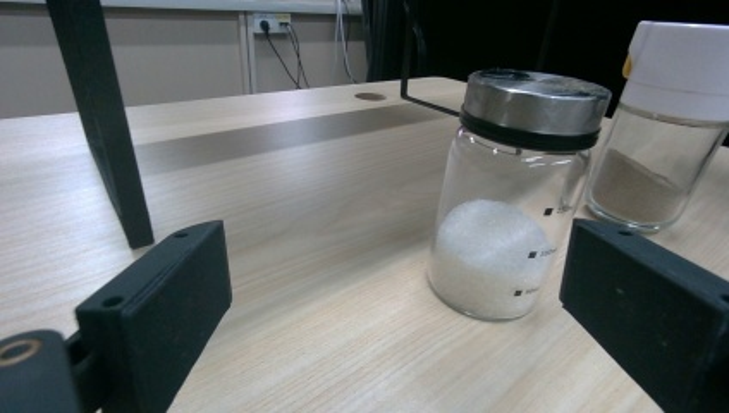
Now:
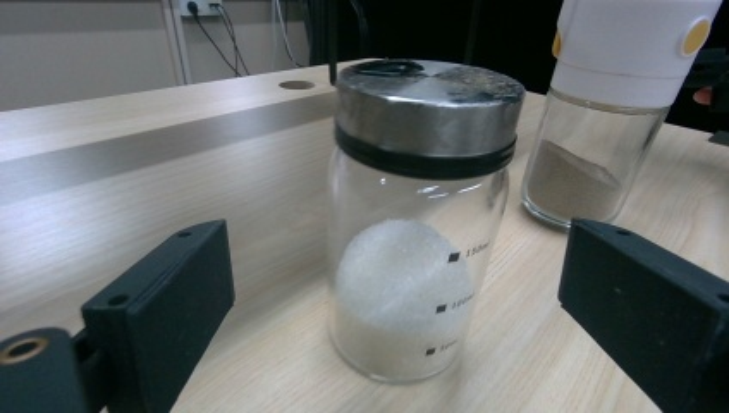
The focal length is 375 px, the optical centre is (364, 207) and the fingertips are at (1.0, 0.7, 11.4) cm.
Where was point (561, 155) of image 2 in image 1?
[626, 162]
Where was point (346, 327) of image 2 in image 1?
[447, 270]
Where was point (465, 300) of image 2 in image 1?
[550, 251]
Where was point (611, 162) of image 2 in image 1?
[673, 169]
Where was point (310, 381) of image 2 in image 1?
[417, 312]
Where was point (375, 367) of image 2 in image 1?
[471, 304]
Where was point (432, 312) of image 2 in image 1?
[519, 256]
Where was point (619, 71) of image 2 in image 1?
[687, 88]
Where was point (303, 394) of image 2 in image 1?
[413, 320]
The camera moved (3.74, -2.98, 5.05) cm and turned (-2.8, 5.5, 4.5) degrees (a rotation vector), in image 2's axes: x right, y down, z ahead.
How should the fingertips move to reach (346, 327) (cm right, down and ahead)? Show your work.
Same point in image 1: (447, 270)
Lens distortion: small
With the camera's turn undone = (447, 270) rotated by (2.8, -5.5, -4.5) degrees = (413, 245)
Disparity in y = 245 - 327 = -82 px
Pixels from centre = 245 - 207 = 38 px
Depth = (focal length * move down - pixels from centre * move ahead) / disparity = (375 * (-2.98) - 38 * 5.05) / (-82) = (-1117.5 - 191.9) / (-82) = -1309.4 / (-82) = 16.0 cm
Right of the camera = (x - centre x) * depth / focal length = (346 - 364) * 16.0 / 375 = -0.8 cm
Down from the camera = (y - centre y) * depth / focal length = (327 - 207) * 16.0 / 375 = 5.1 cm
From the fingertips = (right, down, depth) - fingertips = (-0.8, 5.1, 16.0) - (1.0, 0.7, 11.4) = (-1.8, 4.4, 4.6) cm
Would closing now pinch that exact spot? no
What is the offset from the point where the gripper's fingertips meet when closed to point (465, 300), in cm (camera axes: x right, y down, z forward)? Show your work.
Same point in image 1: (550, 251)
Lens distortion: small
With the camera's turn undone = (550, 251) rotated by (2.8, -5.5, -4.5) degrees = (509, 218)
Disparity in y = 218 - 300 = -82 px
Pixels from centre = 218 - 207 = 11 px
Depth = (focal length * move down - pixels from centre * move ahead) / disparity = (375 * (-2.98) - 11 * 5.05) / (-82) = (-1117.5 - 55.55) / (-82) = -1173.05 / (-82) = 14.3 cm
Right of the camera = (x - centre x) * depth / focal length = (465 - 364) * 14.3 / 375 = 3.9 cm
Down from the camera = (y - centre y) * depth / focal length = (300 - 207) * 14.3 / 375 = 3.5 cm
From the fingertips = (right, down, depth) - fingertips = (3.9, 3.5, 14.3) - (1.0, 0.7, 11.4) = (2.9, 2.8, 2.9) cm
Would closing now pinch that exact spot? no
